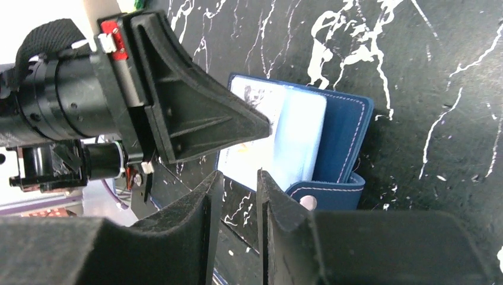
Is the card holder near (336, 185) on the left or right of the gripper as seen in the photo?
right

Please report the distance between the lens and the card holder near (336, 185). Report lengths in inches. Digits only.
6

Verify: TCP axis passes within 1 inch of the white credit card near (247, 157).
No

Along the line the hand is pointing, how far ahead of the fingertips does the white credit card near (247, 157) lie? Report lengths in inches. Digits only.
2

